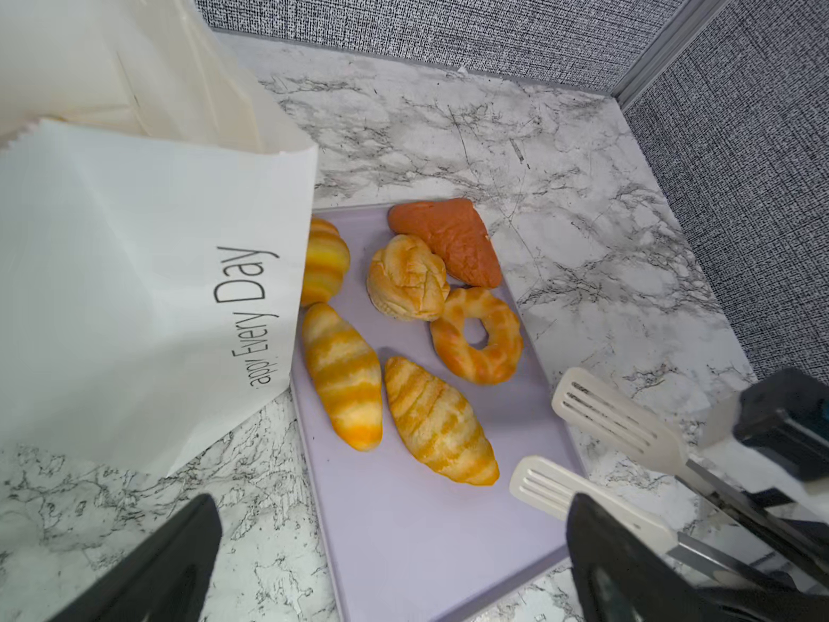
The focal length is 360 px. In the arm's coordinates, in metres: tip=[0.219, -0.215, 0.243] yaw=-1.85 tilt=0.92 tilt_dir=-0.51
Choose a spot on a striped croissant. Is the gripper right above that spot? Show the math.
Striped croissant: at (440, 429)
Spot straight below the gripper: (302, 492)
Offset right in the image ≈ 0.108 m
Offset up in the image ≈ 0.045 m
Image right, in the arm's axes = (cos(yaw), sin(yaw)) = (cos(-1.85), sin(-1.85)) = (-0.276, -0.961)
Image up, in the arm's axes = (-sin(yaw), cos(yaw)) = (0.961, -0.276)
Move = offset right * image right + offset up * image up = 0.108 * (-0.276, -0.961) + 0.045 * (0.961, -0.276) = (0.013, -0.116) m
Target = tip + move = (0.219, -0.215) + (0.013, -0.116) = (0.232, -0.331) m
Length of the move = sqrt(0.013^2 + (-0.116)^2) = 0.117 m
Lined up (within 0.02 m)? 0.117 >= 0.02, so no
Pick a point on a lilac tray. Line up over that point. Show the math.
Lilac tray: at (433, 545)
Spot straight below the gripper: (302, 492)
Offset right in the image ≈ 0.115 m
Offset up in the image ≈ -0.040 m
Image right, in the arm's axes = (cos(yaw), sin(yaw)) = (cos(-1.85), sin(-1.85)) = (-0.276, -0.961)
Image up, in the arm's axes = (-sin(yaw), cos(yaw)) = (0.961, -0.276)
Move = offset right * image right + offset up * image up = 0.115 * (-0.276, -0.961) + (-0.040) * (0.961, -0.276) = (-0.070, -0.099) m
Target = tip + move = (0.219, -0.215) + (-0.070, -0.099) = (0.149, -0.314) m
Length of the move = sqrt((-0.070)^2 + (-0.099)^2) = 0.121 m
Lined up to begin with (within 0.02 m)? 0.121 >= 0.02, so no
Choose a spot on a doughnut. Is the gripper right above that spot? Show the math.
Doughnut: at (486, 365)
Spot straight below the gripper: (302, 492)
Offset right in the image ≈ 0.171 m
Offset up in the image ≈ 0.108 m
Image right, in the arm's axes = (cos(yaw), sin(yaw)) = (cos(-1.85), sin(-1.85)) = (-0.276, -0.961)
Image up, in the arm's axes = (-sin(yaw), cos(yaw)) = (0.961, -0.276)
Move = offset right * image right + offset up * image up = 0.171 * (-0.276, -0.961) + 0.108 * (0.961, -0.276) = (0.057, -0.194) m
Target = tip + move = (0.219, -0.215) + (0.057, -0.194) = (0.276, -0.409) m
Length of the move = sqrt(0.057^2 + (-0.194)^2) = 0.202 m
Lined up (within 0.02 m)? 0.202 >= 0.02, so no
